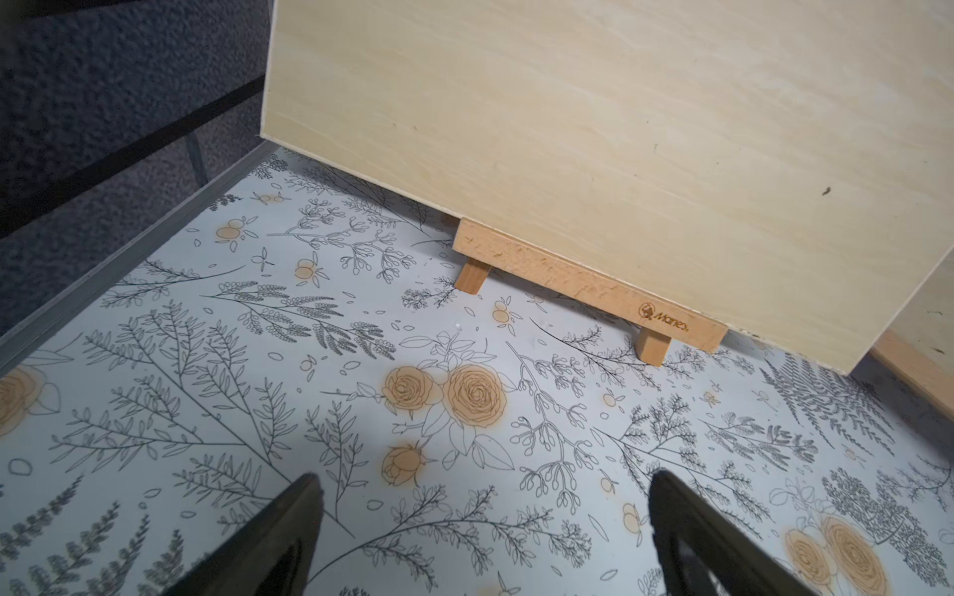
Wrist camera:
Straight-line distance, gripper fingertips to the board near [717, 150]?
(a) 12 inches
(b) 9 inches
b
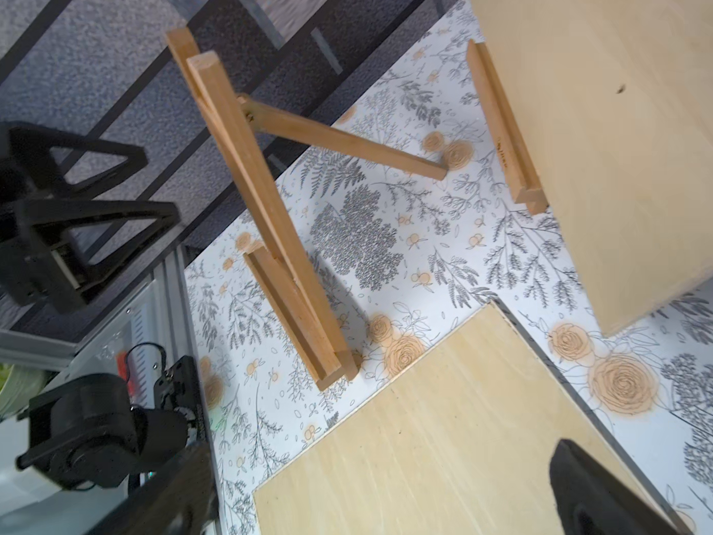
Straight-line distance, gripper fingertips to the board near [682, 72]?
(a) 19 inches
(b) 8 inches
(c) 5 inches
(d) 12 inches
b
